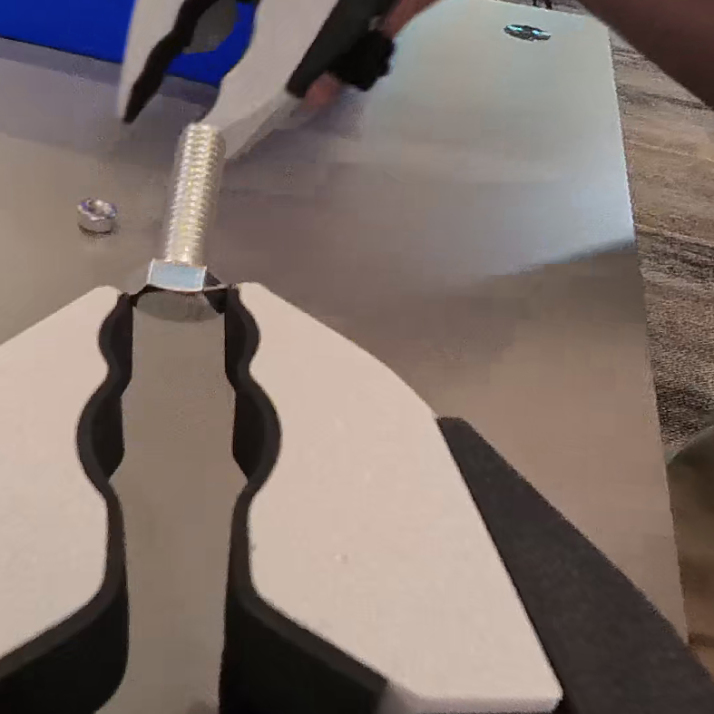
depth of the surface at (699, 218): 83 inches
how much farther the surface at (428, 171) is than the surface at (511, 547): 13 inches
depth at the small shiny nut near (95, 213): 12 inches
